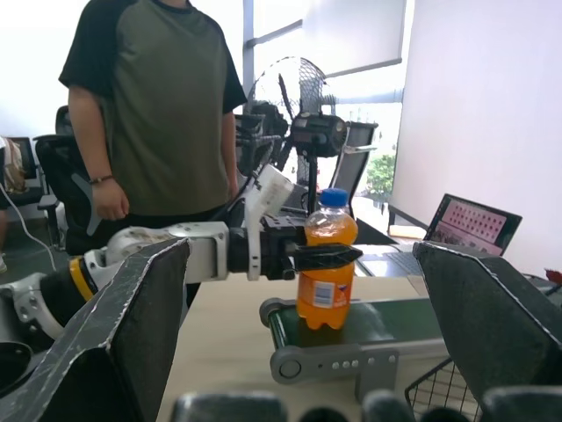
**Question:** What is the direct line distance between the surface at (280, 246) and the surface at (521, 329)?
**Answer:** The real-world distance between the surface at (280, 246) and the surface at (521, 329) is approximately 30.0cm.

**Question:** The surface at (180, 166) and the surface at (280, 246): which of them is farther from the lens?
**Answer:** In terms of distance to the camera, between the surface at (180, 166) and the surface at (280, 246) the larger belongs to the surface at (180, 166).

**Question:** Where along the depth axis is the surface at (500, 251), counting from the camera?
**Answer:** The camera depth at the surface at (500, 251) is 80.7cm.

**Question:** How far away from the viewer does the surface at (333, 345) sit?
**Answer:** The surface at (333, 345) has a depth from the camera of 36.4cm.

**Question:** Determine whether the surface at (455, 331) is positioned at a distance of less than 4cm from the camera.
**Answer:** Nope.

